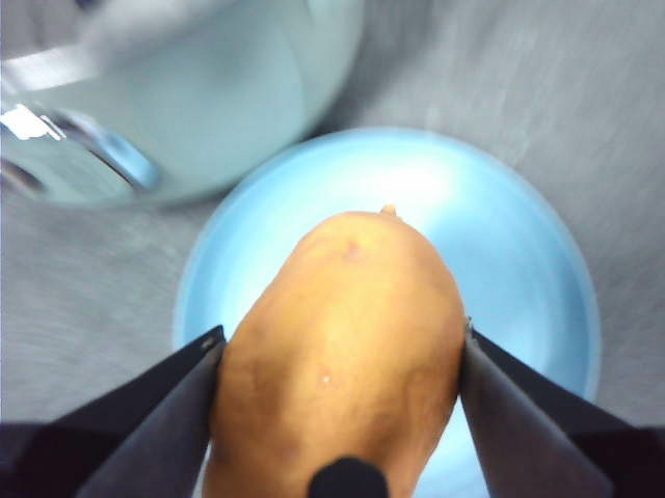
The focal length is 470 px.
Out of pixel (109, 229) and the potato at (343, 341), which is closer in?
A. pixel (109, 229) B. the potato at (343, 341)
B.
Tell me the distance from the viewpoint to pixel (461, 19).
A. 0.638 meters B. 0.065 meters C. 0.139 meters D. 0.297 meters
D.
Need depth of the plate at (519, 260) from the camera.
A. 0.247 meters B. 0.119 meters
A.
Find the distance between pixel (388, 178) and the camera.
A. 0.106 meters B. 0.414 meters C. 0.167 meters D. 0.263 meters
D.
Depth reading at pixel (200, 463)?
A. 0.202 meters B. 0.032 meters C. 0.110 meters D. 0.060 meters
C.
